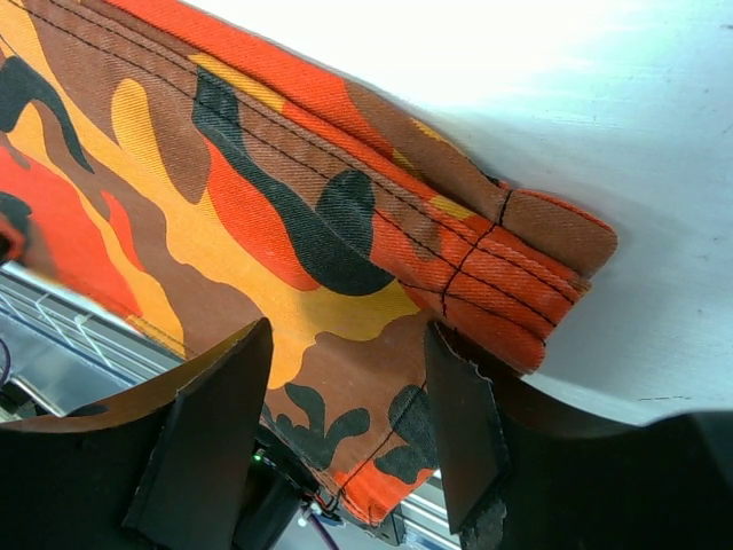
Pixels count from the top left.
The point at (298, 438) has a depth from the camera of 23cm.
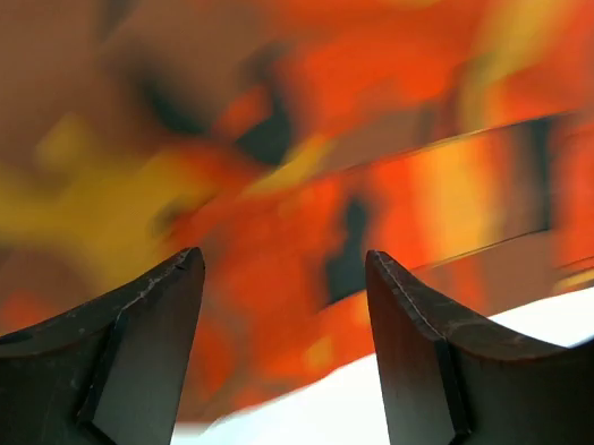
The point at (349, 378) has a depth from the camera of 27cm.
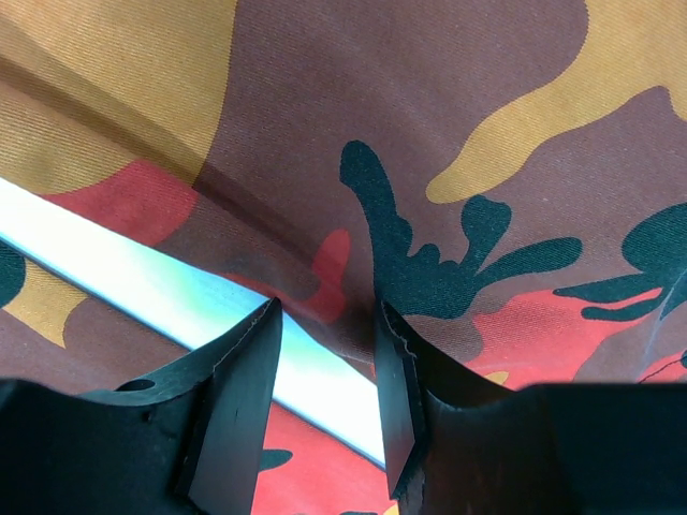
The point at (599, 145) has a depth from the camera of 12cm.
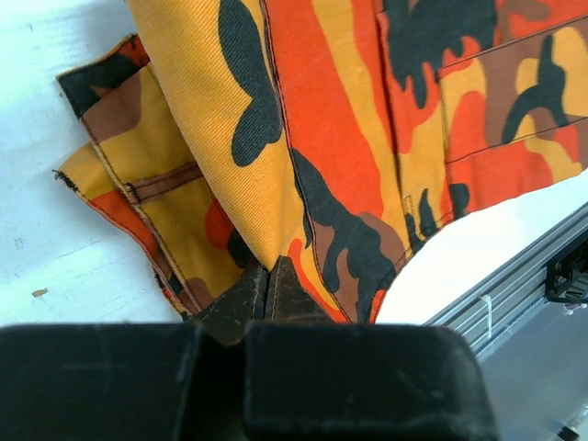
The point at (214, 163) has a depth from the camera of 12cm.
